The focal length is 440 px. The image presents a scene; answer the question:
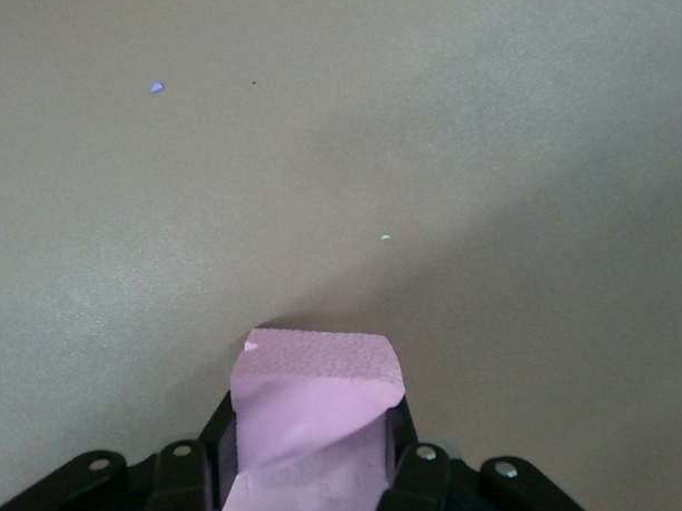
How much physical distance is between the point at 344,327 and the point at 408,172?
0.245 ft

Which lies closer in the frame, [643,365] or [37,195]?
[37,195]

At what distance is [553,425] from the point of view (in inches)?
8.10

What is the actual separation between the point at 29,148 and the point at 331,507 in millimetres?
184

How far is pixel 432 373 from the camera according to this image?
0.200 m

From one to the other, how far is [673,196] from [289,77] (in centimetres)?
18.2

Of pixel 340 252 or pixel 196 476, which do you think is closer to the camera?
pixel 196 476

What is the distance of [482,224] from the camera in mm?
195

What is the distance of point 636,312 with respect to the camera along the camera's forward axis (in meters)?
0.203

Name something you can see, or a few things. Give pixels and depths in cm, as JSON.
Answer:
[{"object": "pink cube", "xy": [314, 407], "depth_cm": 13.9}]

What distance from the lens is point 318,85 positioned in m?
0.185

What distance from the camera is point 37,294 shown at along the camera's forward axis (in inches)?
7.36

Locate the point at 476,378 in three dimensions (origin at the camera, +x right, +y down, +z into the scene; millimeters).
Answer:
(63, 57, 201)

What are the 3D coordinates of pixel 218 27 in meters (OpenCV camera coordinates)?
(-0.051, -0.095, 0.181)

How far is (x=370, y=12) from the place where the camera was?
0.183 meters

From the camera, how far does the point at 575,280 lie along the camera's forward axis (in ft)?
0.655

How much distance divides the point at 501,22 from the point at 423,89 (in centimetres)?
4.4

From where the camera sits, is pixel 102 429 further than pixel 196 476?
Yes
